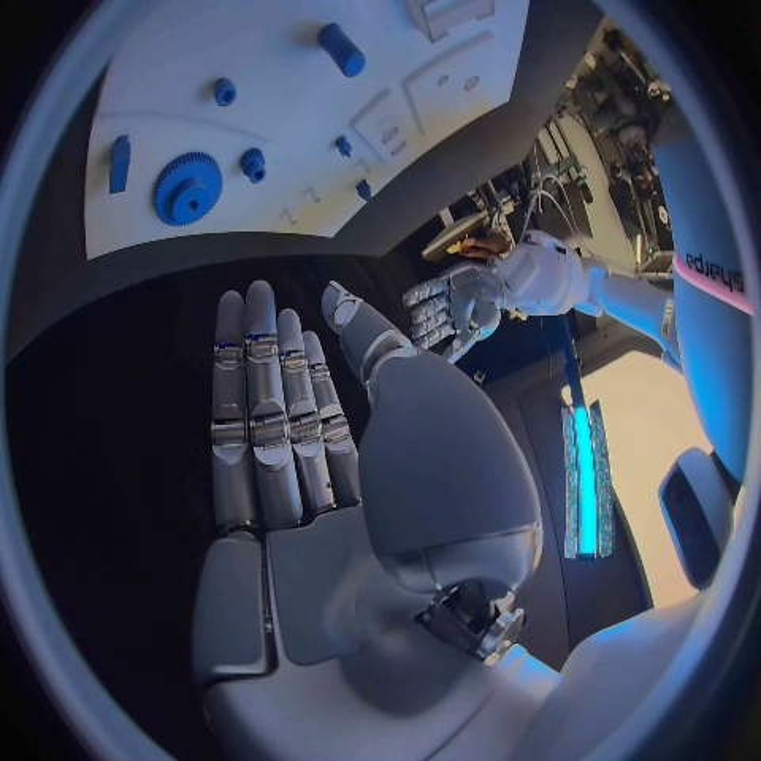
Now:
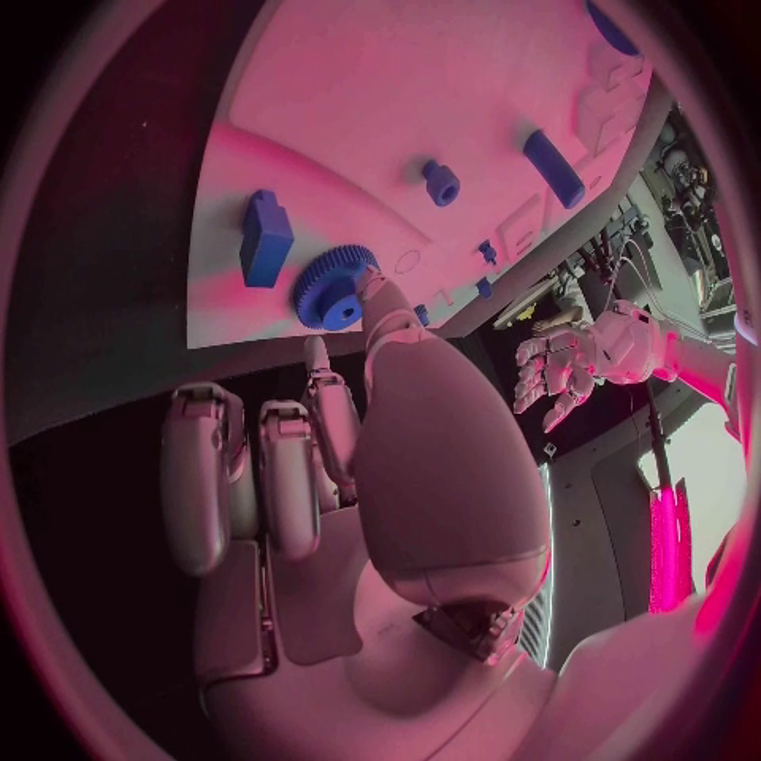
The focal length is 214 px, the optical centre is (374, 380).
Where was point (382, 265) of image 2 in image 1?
[223, 164]
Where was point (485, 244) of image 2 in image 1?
[341, 140]
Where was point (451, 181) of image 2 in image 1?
[227, 87]
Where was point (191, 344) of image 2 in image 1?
[89, 256]
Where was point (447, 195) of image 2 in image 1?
[228, 97]
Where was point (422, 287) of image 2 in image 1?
[282, 185]
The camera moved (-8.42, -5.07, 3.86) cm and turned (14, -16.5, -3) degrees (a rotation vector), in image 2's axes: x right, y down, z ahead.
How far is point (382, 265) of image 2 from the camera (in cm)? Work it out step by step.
In image 1: (223, 164)
Lens distortion: too large to triangulate
Depth ≈ 14.9 cm
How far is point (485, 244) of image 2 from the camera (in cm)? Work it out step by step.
In image 1: (341, 140)
Lens distortion: too large to triangulate
Depth ≈ 18.7 cm
